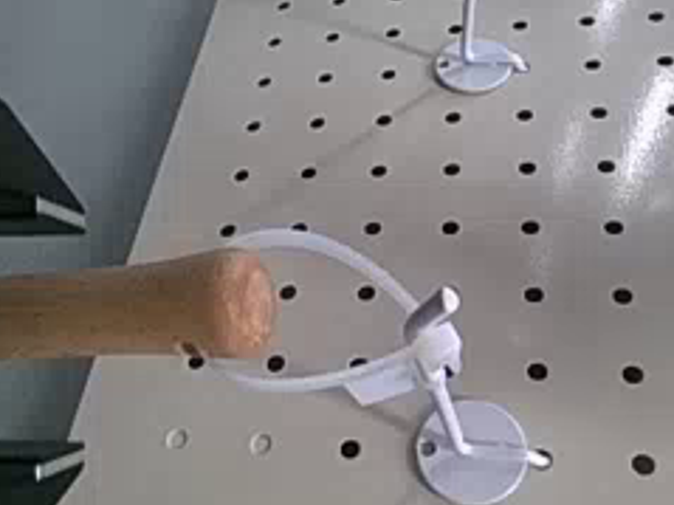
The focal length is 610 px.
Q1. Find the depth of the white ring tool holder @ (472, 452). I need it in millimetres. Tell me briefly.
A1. Maybe 183 mm.

